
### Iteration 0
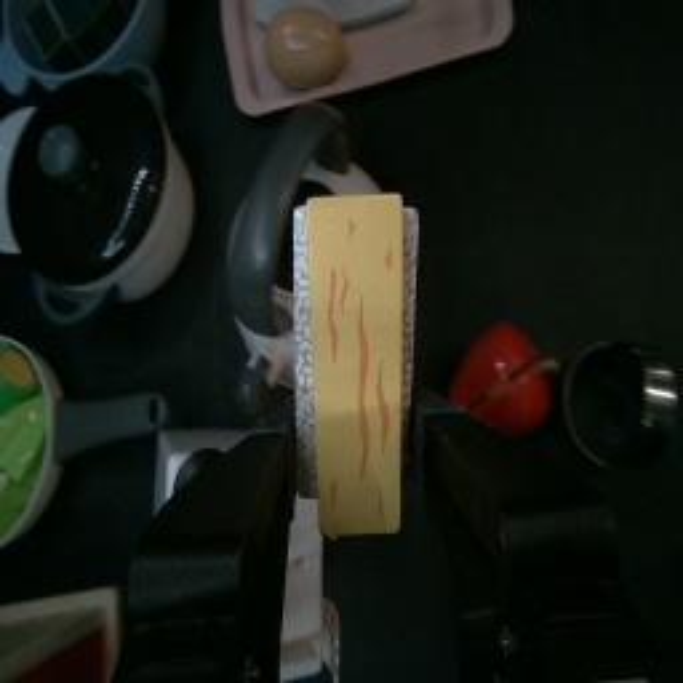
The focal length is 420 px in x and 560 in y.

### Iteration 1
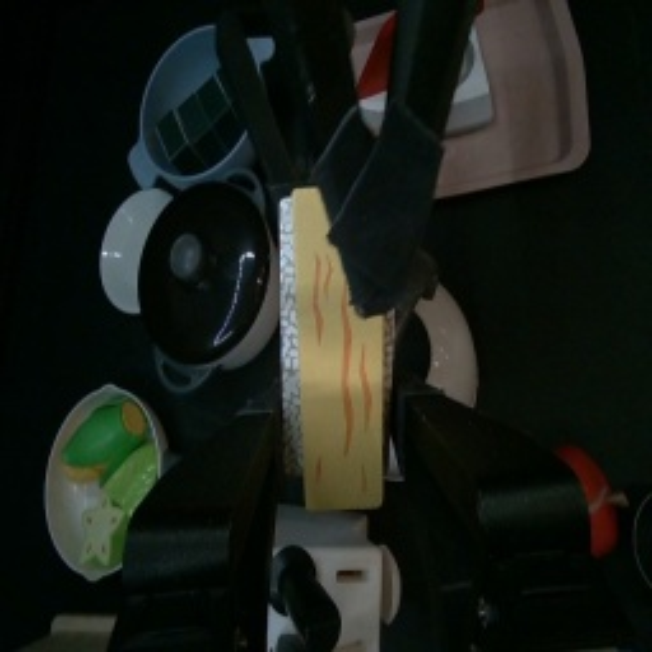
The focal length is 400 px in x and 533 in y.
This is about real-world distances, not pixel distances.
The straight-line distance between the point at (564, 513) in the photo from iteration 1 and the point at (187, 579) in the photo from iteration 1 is 0.068 m.
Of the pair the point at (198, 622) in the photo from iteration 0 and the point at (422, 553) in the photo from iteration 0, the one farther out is the point at (422, 553) in the photo from iteration 0.
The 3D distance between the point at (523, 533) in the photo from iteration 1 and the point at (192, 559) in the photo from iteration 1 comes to 0.059 m.
